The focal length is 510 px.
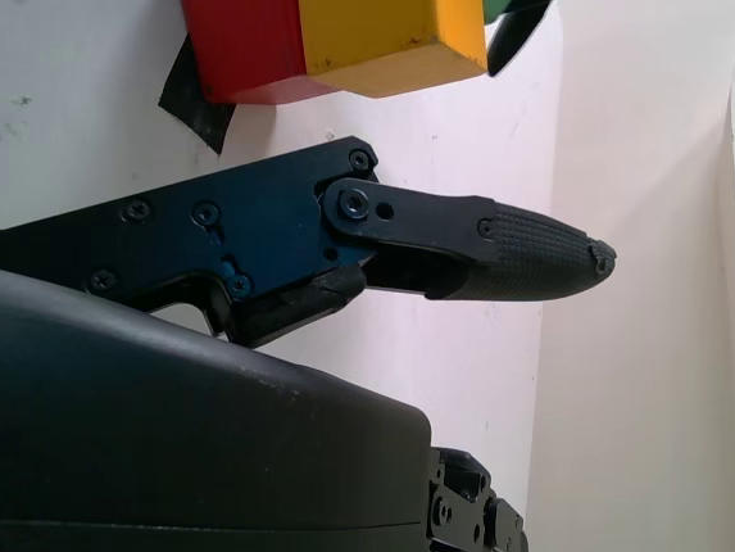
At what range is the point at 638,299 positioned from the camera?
0.51 meters

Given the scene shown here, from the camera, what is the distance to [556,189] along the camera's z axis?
2.028ft

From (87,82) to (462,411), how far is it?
305mm

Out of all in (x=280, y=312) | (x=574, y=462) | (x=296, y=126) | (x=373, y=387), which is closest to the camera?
(x=280, y=312)

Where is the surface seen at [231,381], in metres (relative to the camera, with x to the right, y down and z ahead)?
(-0.017, 0.014, 0.065)

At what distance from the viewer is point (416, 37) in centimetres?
13.3

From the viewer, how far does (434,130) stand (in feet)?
1.13

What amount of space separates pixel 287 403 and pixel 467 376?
0.32 metres

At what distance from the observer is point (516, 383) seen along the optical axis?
1.539ft

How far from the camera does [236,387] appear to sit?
2.58 inches

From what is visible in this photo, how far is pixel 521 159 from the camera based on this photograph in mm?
518

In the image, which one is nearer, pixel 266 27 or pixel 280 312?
pixel 280 312

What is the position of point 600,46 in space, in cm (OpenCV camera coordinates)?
(31.8, -31.2, 67.6)

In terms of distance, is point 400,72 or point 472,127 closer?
point 400,72

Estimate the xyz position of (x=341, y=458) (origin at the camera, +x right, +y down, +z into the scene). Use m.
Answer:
(-0.004, 0.028, 0.077)

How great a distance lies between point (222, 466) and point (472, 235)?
0.194 feet

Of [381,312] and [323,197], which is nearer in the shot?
[323,197]

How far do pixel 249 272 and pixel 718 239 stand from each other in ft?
1.82

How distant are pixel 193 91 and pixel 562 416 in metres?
0.46

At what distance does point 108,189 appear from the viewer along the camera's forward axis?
15.2cm

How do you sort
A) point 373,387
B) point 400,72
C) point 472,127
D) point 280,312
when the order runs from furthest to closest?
point 472,127 → point 373,387 → point 400,72 → point 280,312

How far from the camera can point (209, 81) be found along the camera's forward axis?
0.584 feet

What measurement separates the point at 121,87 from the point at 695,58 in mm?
678
